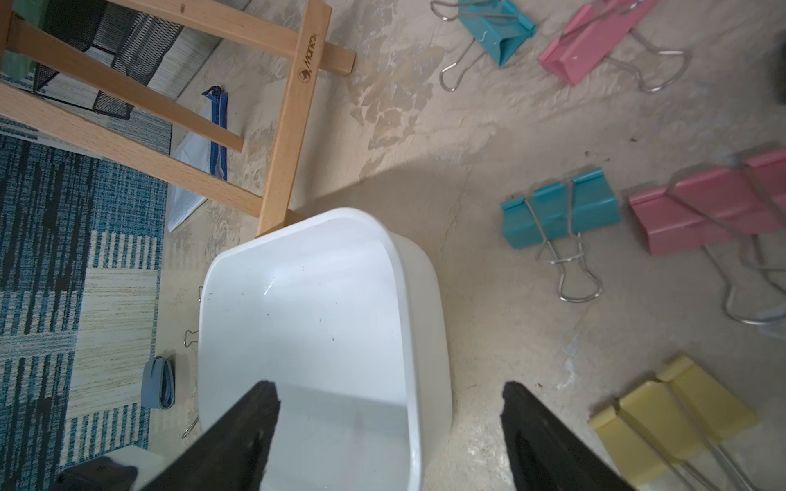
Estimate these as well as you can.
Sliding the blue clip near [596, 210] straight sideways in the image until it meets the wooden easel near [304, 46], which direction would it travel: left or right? Left
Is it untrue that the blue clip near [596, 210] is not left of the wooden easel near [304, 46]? No
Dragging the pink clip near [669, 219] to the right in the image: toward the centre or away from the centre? Away from the centre
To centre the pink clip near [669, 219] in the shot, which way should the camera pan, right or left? Right
